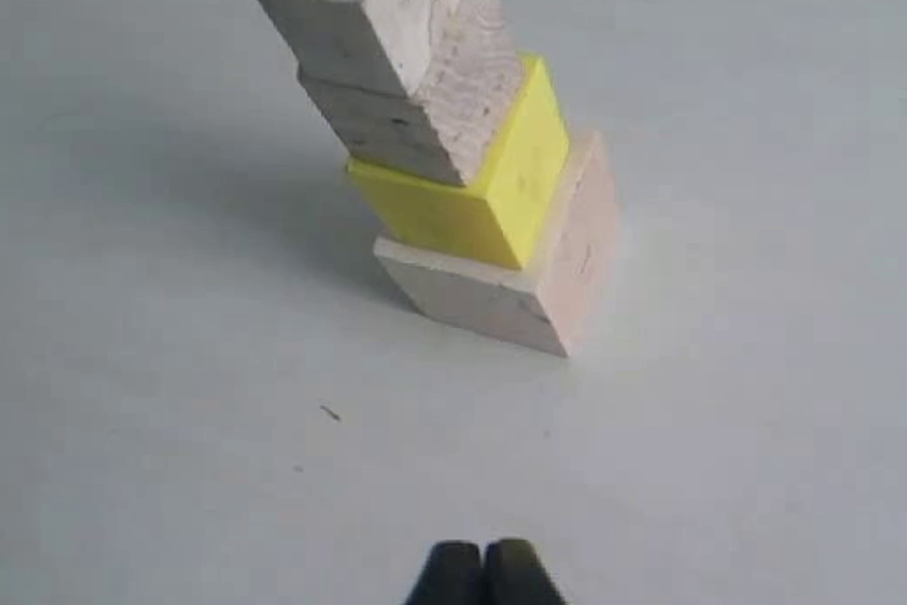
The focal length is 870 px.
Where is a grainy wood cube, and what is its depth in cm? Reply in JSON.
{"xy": [433, 134], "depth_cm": 27.5}
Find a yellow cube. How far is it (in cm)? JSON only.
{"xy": [487, 221], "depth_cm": 32.0}
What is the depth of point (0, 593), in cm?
47.2
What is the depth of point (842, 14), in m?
0.44
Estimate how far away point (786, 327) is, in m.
0.40
